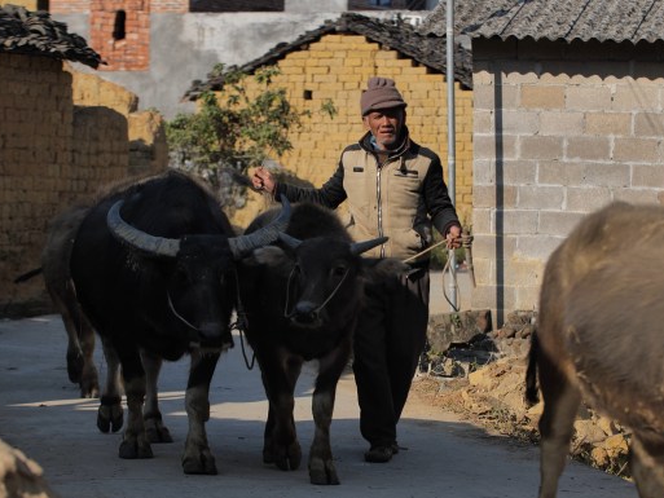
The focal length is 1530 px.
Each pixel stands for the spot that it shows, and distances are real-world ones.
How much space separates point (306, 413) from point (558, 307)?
12.2 feet

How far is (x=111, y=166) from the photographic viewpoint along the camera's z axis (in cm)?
1876

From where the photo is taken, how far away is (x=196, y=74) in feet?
108

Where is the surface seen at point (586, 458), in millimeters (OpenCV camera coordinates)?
(1644, 1352, 9839)

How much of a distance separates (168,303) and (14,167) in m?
9.40

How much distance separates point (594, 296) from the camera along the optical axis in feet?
22.7

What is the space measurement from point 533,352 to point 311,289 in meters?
1.26

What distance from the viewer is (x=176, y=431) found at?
9.79m

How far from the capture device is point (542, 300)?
295 inches

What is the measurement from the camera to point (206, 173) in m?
26.6

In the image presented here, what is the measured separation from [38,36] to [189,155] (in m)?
10.1

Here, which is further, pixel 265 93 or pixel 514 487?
pixel 265 93

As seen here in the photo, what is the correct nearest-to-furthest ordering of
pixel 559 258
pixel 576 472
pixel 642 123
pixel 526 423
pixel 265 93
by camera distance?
pixel 559 258
pixel 576 472
pixel 526 423
pixel 642 123
pixel 265 93

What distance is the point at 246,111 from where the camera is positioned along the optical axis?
2677 centimetres

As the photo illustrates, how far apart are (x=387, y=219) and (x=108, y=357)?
214cm

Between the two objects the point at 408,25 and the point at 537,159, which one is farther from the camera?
the point at 408,25

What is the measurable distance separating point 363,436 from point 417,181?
1.57 metres

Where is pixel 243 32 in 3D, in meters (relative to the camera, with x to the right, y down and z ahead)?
(-1.88, -4.61, 32.70)

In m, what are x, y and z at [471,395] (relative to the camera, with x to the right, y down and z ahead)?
(1.07, 1.12, 11.65)

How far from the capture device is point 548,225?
15361mm

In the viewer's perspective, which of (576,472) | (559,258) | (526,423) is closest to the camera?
(559,258)

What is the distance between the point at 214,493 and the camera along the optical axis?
25.3 ft

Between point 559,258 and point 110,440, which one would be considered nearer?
point 559,258
